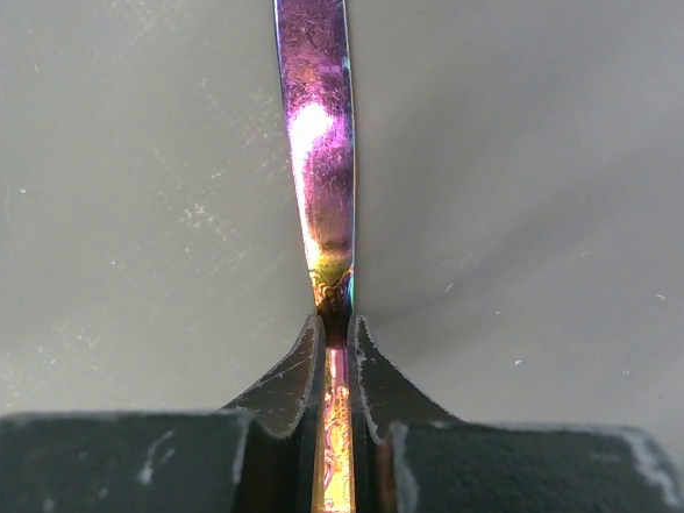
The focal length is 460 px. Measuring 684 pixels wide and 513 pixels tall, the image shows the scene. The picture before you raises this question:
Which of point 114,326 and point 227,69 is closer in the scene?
point 227,69

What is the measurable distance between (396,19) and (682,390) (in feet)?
0.501

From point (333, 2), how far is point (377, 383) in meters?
0.095

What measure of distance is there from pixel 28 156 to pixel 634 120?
177 millimetres

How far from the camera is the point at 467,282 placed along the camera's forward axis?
0.470ft

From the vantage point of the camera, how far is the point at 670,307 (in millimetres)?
142

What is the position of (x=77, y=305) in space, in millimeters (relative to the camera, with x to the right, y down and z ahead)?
(-89, 17, 154)

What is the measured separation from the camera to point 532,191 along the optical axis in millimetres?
133

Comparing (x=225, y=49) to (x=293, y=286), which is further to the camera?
(x=293, y=286)

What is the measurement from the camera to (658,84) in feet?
0.399

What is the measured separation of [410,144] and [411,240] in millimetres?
29

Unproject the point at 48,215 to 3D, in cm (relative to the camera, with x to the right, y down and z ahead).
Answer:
(-9.2, -1.3, 14.4)

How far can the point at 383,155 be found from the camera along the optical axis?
0.433 ft

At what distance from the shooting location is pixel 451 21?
120 millimetres

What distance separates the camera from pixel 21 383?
166 millimetres

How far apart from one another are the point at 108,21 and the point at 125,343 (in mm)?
100

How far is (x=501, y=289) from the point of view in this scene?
0.470 ft

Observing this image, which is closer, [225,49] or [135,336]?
[225,49]

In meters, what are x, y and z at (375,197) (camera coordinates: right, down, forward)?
(0.010, -0.018, 0.136)

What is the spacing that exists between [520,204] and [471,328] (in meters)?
0.043

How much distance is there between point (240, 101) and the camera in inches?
5.09
